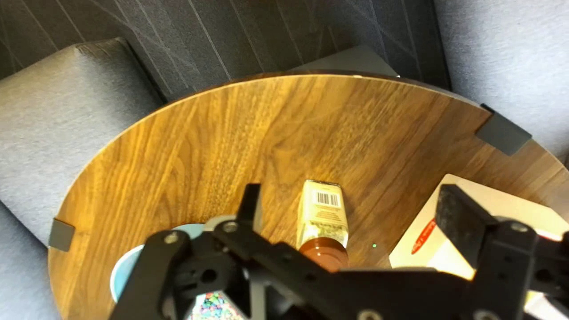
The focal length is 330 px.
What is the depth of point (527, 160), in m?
0.338
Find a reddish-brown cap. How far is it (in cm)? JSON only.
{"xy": [322, 249], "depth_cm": 27.2}
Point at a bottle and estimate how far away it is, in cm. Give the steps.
Location: (322, 221)
Endpoints: (297, 226), (347, 225)
Span in the image = √((347 - 297)² + (226 - 225)²) = 50 px
True span ≈ 4.6 cm
Distance from the camera = focal length · true span / span in the image = 330 · 4.6 / 50 = 30.4 cm
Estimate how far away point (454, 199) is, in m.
0.142
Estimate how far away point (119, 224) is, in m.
0.413
